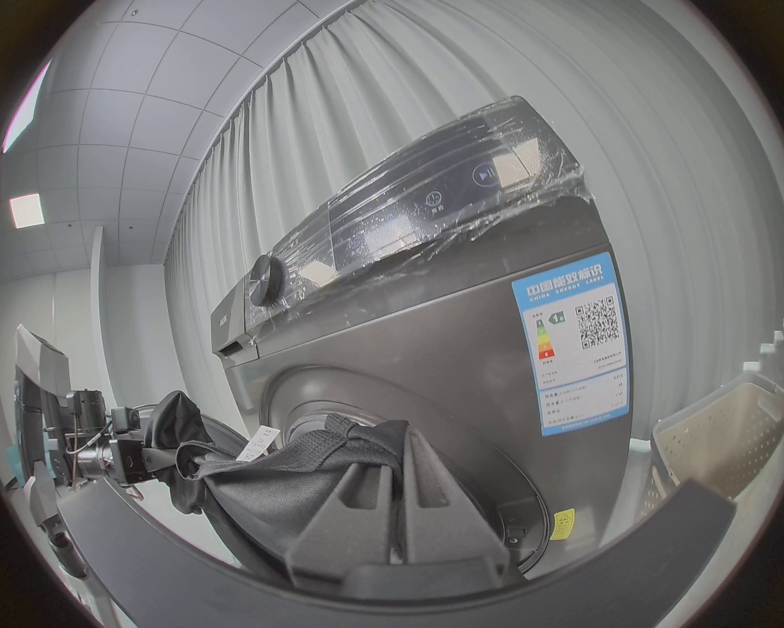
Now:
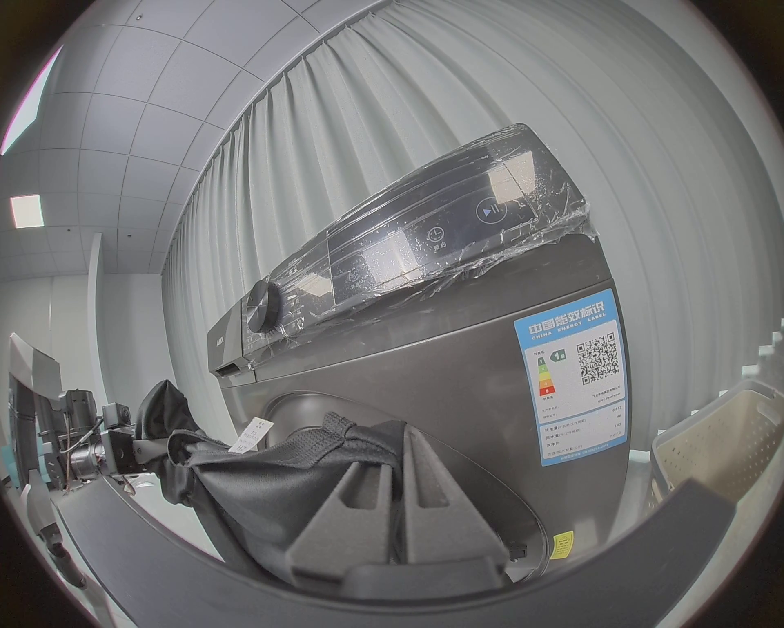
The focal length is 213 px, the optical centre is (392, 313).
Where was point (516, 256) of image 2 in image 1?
[512, 216]
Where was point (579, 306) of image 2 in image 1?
[576, 268]
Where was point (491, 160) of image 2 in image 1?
[487, 129]
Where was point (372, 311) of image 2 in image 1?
[371, 276]
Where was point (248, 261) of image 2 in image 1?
[250, 245]
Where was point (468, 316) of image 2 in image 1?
[465, 278]
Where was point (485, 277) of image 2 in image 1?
[482, 239]
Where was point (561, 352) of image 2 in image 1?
[560, 314]
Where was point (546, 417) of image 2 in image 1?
[545, 383]
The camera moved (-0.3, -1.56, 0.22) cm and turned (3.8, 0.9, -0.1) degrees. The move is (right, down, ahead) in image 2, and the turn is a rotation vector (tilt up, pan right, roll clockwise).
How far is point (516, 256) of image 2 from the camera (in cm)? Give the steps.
Match in image 1: (512, 216)
Lens distortion: too large to triangulate
Depth by eye ≈ 11.0 cm
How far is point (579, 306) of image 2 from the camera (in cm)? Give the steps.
Match in image 1: (576, 268)
Lens distortion: too large to triangulate
Depth by eye ≈ 10.1 cm
